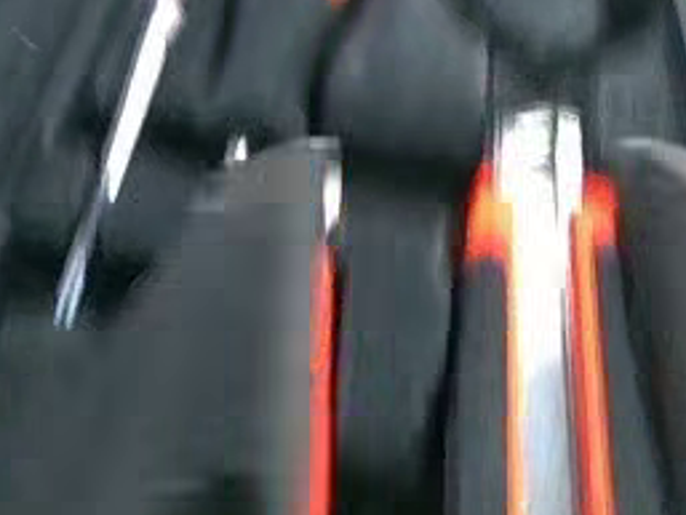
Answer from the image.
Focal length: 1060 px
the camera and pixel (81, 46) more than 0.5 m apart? nope
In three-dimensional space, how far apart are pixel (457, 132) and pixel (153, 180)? 0.061 m
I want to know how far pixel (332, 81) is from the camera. 0.215 m
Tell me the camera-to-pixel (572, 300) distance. 0.095 m
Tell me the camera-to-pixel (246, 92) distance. 0.206 m
